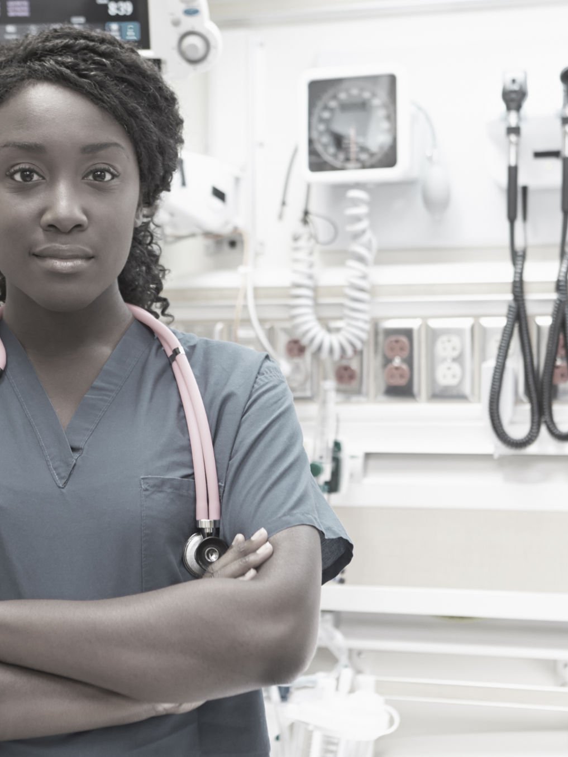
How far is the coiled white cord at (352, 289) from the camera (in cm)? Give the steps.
Opposite edges: (347, 190), (342, 358)
Actual size ≈ 32.3 cm
Size in pixels = √((347 − 342)² + (358 − 190)²) = 168 px
Focal length ≈ 940 px
Depth = focal length × actual size ÷ size in pixels = 940 × 32.3 ÷ 168 = 180.7 cm
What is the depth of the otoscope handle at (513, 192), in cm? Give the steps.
Opposite edges: (511, 163), (511, 229)
Actual size ≈ 12.1 cm
Size in pixels = 229 − 163 = 66 px
Depth = focal length × actual size ÷ size in pixels = 940 × 12.1 ÷ 66 = 172.3 cm
